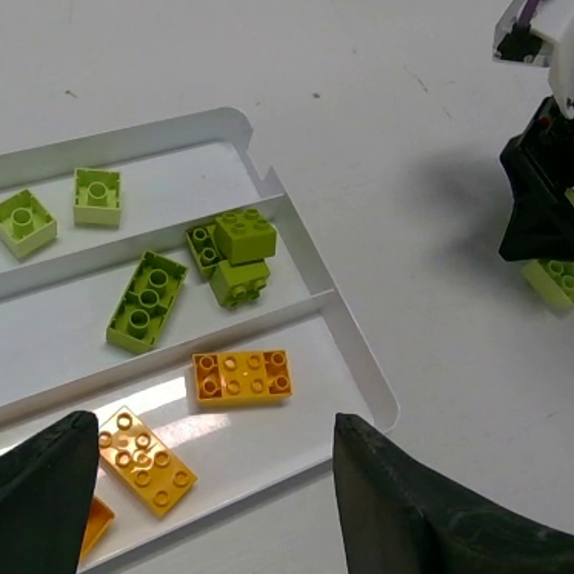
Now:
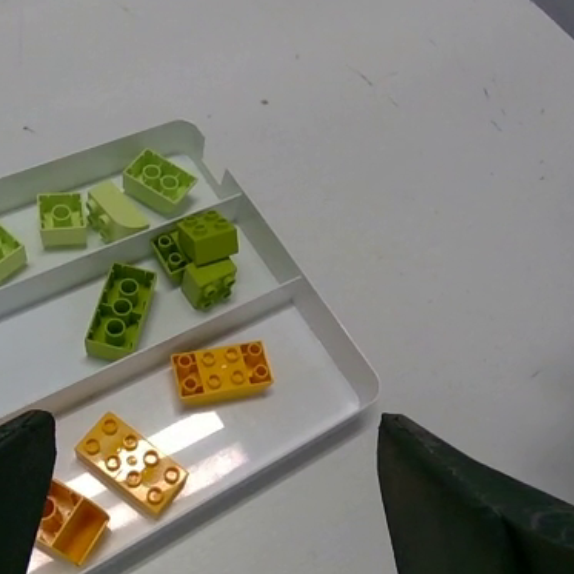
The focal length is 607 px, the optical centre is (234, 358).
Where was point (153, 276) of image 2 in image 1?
[184, 270]
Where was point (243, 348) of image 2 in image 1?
[267, 356]
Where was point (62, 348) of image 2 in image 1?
[83, 332]
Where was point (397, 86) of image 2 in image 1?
[453, 97]
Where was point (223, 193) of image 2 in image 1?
[265, 191]
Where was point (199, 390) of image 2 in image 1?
[217, 394]
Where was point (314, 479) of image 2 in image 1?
[320, 497]
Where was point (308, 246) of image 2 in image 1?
[342, 256]
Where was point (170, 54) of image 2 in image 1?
[225, 31]
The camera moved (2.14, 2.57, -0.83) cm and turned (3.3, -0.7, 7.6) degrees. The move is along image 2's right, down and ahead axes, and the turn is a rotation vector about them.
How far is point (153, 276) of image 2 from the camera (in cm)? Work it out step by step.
Match in image 1: (184, 270)
Lens distortion: small
Without the rotation = (184, 270) rotated by (-3.3, 0.7, -7.6) degrees = (183, 312)
Parallax in y = 312 - 276 = 36 px
Pixels from centre = 312 - 358 = -46 px
Depth = (focal length * move down - pixels from centre * move ahead) / parallax = (607 * 2.57 - (-46) * (-0.83)) / 36 = (1559.99 - 38.18) / 36 = 1521.81 / 36 = 42.3 cm
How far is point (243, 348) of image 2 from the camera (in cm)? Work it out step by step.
Match in image 1: (267, 356)
Lens distortion: small
Without the rotation = (267, 356) rotated by (-3.3, 0.7, -7.6) degrees = (276, 386)
Parallax in y = 386 - 348 = 38 px
Pixels from centre = 386 - 358 = 28 px
Depth = (focal length * move down - pixels from centre * move ahead) / parallax = (607 * 2.57 - 28 * (-0.83)) / 38 = (1559.99 - (-23.24)) / 38 = 1583.23 / 38 = 41.7 cm
